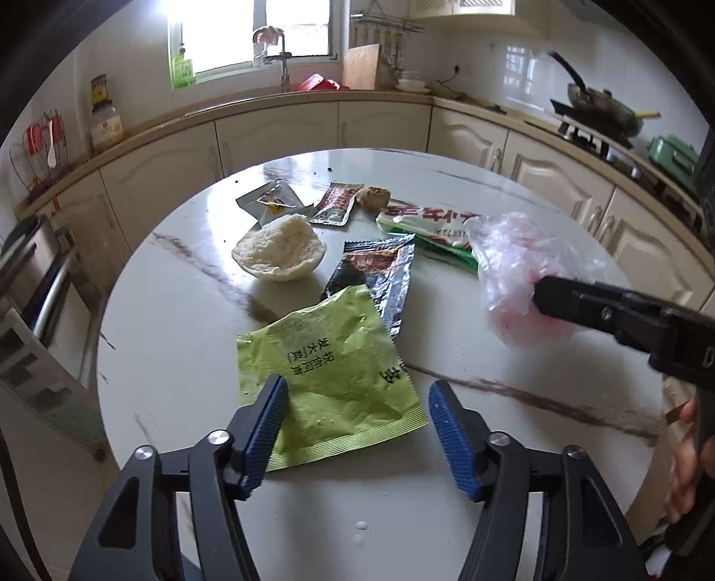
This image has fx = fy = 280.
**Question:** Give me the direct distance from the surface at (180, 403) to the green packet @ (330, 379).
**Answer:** 10.0 cm

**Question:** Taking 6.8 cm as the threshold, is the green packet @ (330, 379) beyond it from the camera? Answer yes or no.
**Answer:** yes

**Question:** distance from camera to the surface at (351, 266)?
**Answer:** 19.8 cm

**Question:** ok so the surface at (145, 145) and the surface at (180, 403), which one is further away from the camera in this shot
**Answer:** the surface at (145, 145)

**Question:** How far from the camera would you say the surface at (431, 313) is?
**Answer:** 19.6 cm

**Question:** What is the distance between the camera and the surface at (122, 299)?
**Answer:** 20.2 cm

